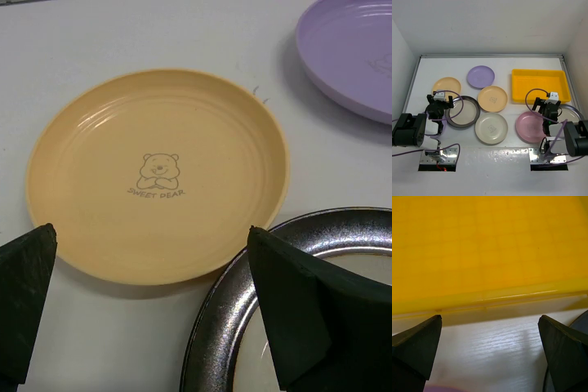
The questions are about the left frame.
Robot self-check: advance 0.12 meters in gripper direction; still short of the lavender plate near 368,57?
yes

Which way is the lavender plate near 368,57 from the gripper, left or right?
right

How much more must the gripper move forward for its fingers to be level with the yellow-orange plate near 157,175?
0.098 meters

